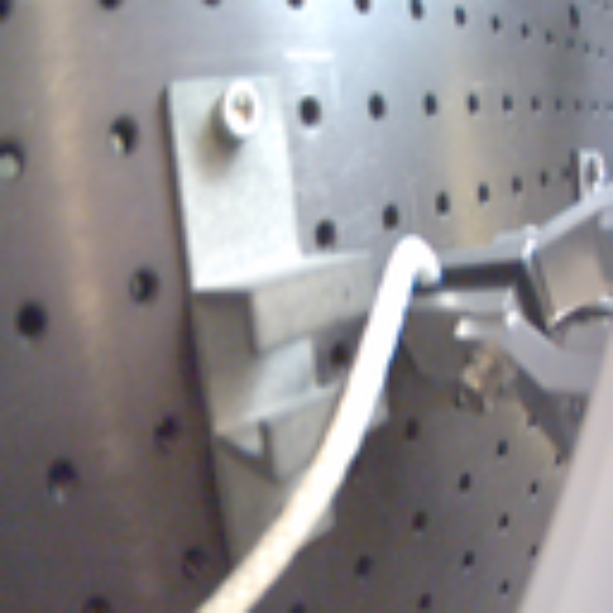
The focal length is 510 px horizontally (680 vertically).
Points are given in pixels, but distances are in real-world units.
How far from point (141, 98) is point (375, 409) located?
6.9 cm

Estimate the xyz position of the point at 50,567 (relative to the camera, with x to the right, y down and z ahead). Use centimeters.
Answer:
(-5.3, 3.9, 8.8)

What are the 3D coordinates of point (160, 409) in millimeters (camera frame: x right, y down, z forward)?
(-32, 16, 103)

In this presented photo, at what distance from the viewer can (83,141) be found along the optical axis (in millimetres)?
91

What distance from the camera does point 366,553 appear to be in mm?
140

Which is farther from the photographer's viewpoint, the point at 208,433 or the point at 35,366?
the point at 208,433

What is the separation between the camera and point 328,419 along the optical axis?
93 mm

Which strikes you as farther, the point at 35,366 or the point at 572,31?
the point at 572,31

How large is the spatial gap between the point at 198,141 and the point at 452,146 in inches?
3.58

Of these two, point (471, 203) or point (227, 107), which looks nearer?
point (227, 107)

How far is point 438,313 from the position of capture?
11.6 cm

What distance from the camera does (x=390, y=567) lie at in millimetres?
146

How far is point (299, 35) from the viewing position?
0.122 metres

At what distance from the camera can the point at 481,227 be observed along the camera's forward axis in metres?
0.169

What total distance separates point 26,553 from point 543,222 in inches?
7.97

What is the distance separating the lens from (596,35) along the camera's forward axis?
244 mm

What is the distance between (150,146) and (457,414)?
11.6cm

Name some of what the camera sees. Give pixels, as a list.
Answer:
- cable (337, 433)
- grey bracket clip (251, 265)
